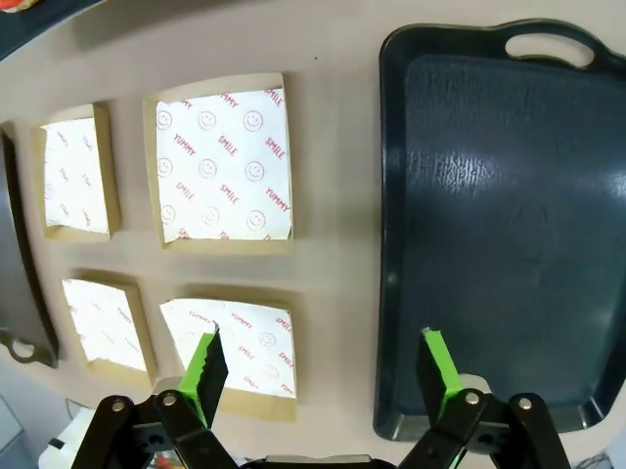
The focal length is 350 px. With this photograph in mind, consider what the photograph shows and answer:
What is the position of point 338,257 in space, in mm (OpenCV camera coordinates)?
(22, 13, 312)

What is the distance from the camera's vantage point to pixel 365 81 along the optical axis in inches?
10.29

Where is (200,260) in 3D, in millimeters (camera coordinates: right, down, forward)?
(-114, 18, 344)

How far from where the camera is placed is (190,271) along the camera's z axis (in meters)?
0.350

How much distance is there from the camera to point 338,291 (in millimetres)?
322

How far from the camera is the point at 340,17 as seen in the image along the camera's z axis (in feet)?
0.812

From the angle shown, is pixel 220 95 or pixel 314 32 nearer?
pixel 314 32

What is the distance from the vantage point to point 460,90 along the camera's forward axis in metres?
0.244

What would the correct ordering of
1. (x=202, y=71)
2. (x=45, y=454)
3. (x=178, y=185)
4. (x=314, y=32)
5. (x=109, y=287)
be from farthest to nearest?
(x=45, y=454), (x=109, y=287), (x=178, y=185), (x=202, y=71), (x=314, y=32)

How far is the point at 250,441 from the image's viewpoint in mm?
418

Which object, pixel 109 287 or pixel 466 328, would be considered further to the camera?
pixel 109 287

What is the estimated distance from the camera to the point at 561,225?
25.6cm

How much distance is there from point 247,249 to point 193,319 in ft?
0.306

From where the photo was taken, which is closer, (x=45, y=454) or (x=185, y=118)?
(x=185, y=118)

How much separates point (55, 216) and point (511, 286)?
516mm

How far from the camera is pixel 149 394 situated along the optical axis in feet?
1.419

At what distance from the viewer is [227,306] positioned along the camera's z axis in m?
0.337

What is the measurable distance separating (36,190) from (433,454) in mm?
485

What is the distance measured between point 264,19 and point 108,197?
0.769 feet

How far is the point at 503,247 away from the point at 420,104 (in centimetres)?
13.9

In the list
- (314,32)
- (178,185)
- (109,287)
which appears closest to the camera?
(314,32)

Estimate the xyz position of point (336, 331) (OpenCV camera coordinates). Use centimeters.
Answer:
(2.2, 8.6, 33.6)

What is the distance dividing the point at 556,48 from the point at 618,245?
189mm
